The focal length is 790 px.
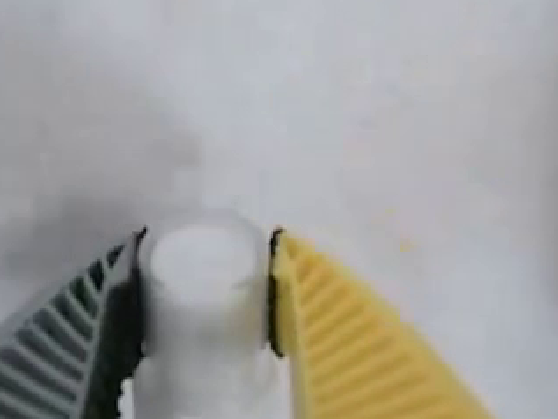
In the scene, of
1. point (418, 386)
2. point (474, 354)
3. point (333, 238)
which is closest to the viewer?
point (418, 386)

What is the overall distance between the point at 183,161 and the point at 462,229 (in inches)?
2.23

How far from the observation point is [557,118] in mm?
141

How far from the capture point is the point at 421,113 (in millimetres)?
136

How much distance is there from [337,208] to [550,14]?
0.05 meters

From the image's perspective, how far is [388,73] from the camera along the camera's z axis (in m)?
0.13

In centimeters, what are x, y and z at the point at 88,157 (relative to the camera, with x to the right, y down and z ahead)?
(-3.2, -0.9, 13.0)

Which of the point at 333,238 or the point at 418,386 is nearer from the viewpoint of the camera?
the point at 418,386

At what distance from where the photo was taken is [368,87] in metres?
0.13

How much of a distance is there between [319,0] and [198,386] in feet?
0.21

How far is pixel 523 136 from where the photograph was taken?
143 mm

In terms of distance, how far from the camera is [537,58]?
0.435 feet

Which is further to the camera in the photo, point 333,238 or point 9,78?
point 333,238

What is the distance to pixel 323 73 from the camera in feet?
0.42

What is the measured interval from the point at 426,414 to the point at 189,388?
0.144ft

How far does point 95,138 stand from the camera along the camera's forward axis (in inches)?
5.04

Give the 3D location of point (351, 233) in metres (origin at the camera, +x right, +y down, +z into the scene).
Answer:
(0.014, 0.004, 0.151)

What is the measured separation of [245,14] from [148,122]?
2.4 centimetres

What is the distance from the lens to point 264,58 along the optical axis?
4.88 inches

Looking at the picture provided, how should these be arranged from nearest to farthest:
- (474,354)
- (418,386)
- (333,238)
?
(418,386)
(333,238)
(474,354)

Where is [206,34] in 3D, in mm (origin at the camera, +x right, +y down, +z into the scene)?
(-11, -27, 120)

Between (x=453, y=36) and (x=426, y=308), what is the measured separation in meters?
0.06

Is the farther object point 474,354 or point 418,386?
point 474,354
